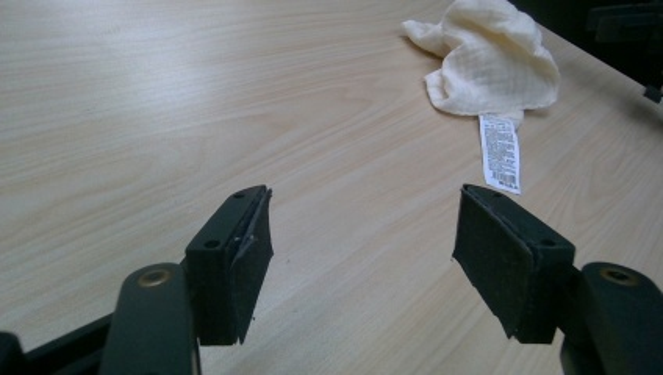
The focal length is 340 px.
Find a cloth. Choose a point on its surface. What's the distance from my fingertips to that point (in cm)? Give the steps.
Where the fingertips would meet: pixel (360, 210), depth: about 11.4 cm
Cloth: pixel (490, 58), depth: about 31.1 cm
Forward = object depth - fingertip depth = 31.1 - 11.4 = 19.7 cm
Right of the fingertips: about 13.6 cm
Down from the fingertips: about -12.7 cm
Distance = sqrt(forward^2 + right^2 + down^2) = sqrt(19.7^2 + 13.6^2 + (-12.7)^2) = 27.1 cm
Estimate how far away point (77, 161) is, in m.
0.174
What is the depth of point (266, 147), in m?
0.214
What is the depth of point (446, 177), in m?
0.242
